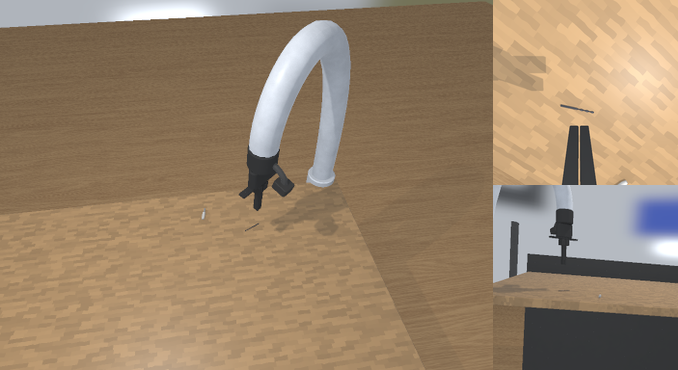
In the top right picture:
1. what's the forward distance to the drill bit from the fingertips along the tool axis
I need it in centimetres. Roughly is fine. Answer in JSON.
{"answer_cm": 10}
